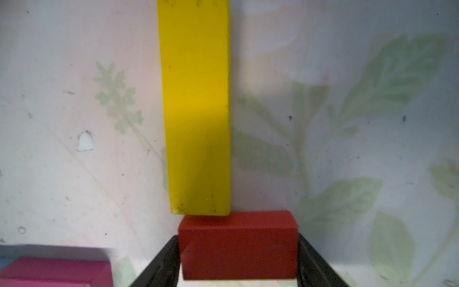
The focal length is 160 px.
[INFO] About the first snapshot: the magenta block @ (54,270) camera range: 98mm.
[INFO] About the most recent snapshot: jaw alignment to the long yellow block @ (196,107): Left by 16mm, up by 70mm.
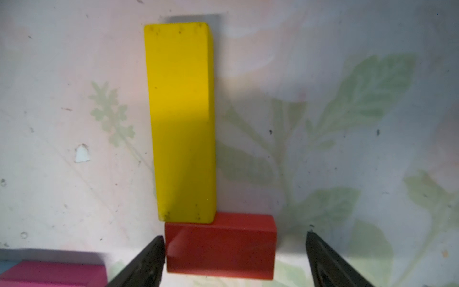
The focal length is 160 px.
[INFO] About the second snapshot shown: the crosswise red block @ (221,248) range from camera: 87mm.
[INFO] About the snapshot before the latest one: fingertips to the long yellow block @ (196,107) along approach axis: 10mm.
